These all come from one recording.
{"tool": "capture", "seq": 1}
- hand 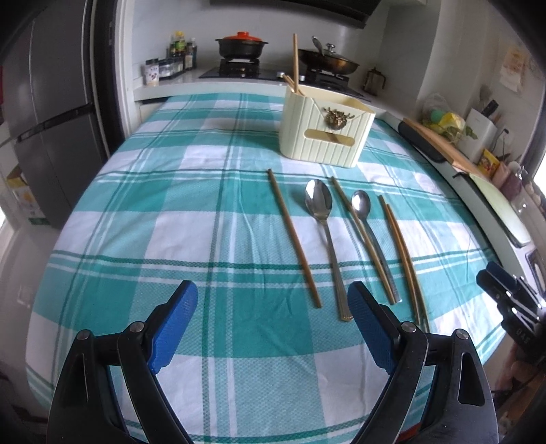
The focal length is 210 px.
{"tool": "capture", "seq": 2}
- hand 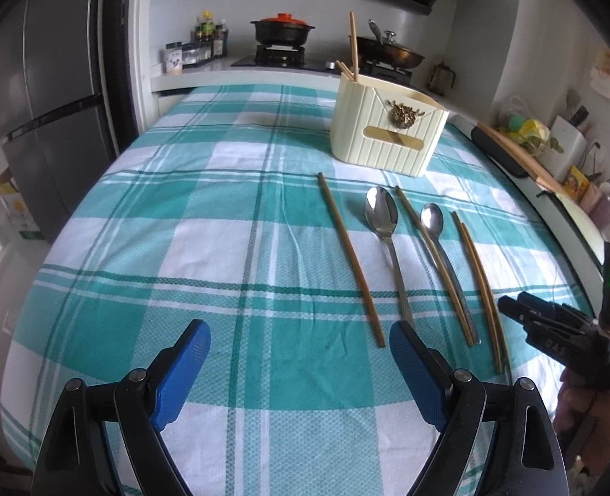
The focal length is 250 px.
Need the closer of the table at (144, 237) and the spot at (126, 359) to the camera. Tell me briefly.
The spot at (126, 359).
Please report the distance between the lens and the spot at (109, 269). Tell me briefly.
18.6 cm or so.
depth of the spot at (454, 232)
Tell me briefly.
The depth is 29.4 cm.
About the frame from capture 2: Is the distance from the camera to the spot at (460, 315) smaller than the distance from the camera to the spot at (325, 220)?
Yes.
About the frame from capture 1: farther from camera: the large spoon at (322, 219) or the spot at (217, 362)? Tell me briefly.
The large spoon at (322, 219) is deeper.
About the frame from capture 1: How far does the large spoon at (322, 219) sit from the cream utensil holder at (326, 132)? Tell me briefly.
approx 17.0 cm
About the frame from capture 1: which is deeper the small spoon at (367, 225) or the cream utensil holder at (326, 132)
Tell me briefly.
Looks like the cream utensil holder.
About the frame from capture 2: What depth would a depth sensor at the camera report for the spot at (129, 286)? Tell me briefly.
Roughly 18.0 cm.
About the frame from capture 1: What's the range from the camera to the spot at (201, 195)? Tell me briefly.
The spot at (201, 195) sits about 28.5 cm away.
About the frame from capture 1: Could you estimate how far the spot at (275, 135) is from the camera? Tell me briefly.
It's about 44.5 cm away.
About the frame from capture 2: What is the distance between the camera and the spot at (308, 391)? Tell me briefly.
Roughly 15.1 cm from the viewpoint.
